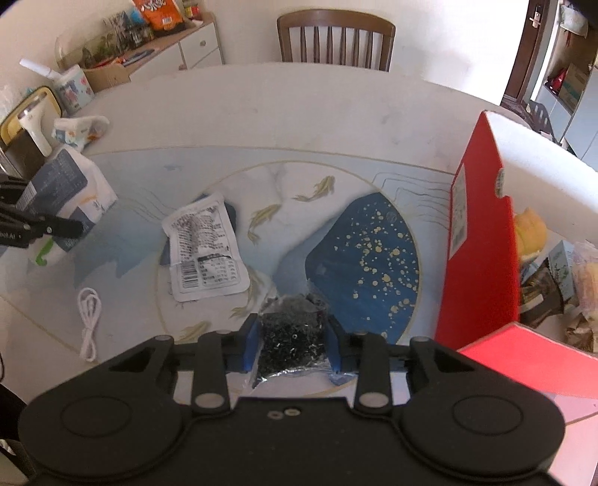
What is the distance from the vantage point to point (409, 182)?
28.9 centimetres

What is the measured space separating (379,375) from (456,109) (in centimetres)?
50.0

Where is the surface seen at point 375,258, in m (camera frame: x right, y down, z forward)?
(0.074, 0.002, 0.243)

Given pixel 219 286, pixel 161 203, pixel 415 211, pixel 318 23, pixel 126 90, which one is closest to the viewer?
pixel 219 286

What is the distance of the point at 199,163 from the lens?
1.070 ft

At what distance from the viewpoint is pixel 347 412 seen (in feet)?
0.18

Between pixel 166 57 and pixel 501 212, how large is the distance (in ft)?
3.27

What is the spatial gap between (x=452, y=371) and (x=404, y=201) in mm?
237

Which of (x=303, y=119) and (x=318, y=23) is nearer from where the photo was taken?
(x=303, y=119)

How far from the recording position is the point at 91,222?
21.8cm

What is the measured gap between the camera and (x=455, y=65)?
2.700 feet

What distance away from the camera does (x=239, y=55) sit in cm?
102.0

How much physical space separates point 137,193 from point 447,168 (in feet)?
1.29

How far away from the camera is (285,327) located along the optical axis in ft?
0.43

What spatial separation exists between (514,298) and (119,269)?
0.33 m

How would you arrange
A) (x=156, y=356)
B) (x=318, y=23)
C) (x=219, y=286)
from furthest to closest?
1. (x=318, y=23)
2. (x=219, y=286)
3. (x=156, y=356)

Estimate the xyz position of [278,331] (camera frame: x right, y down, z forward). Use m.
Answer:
(-0.007, 0.036, 0.129)

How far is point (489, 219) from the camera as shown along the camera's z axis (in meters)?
0.16

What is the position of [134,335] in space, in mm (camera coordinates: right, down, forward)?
(-144, 73, 217)

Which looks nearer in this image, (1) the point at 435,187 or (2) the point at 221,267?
(2) the point at 221,267

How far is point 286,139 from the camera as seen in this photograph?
338mm

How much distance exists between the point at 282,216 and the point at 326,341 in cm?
17.4

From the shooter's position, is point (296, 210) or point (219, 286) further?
point (296, 210)
